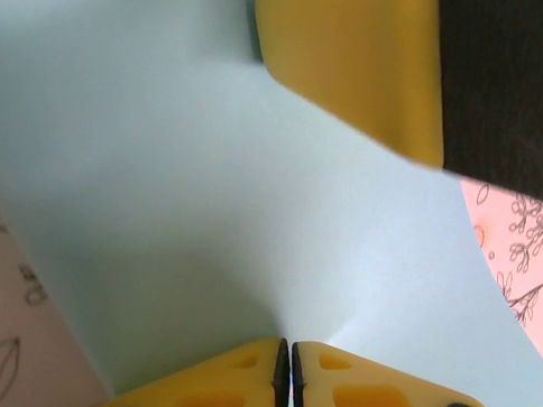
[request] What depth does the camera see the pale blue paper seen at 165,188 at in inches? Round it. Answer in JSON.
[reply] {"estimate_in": 3}
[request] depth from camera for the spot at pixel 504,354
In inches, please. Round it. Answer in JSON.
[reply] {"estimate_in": 6}
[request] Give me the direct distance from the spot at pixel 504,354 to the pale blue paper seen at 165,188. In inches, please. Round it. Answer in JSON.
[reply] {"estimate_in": 5}
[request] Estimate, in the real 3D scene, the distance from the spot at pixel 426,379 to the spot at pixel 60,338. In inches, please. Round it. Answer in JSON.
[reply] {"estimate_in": 4}
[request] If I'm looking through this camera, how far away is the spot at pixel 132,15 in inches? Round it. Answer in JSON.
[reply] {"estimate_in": 3}
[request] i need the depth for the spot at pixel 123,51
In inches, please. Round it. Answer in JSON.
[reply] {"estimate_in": 3}
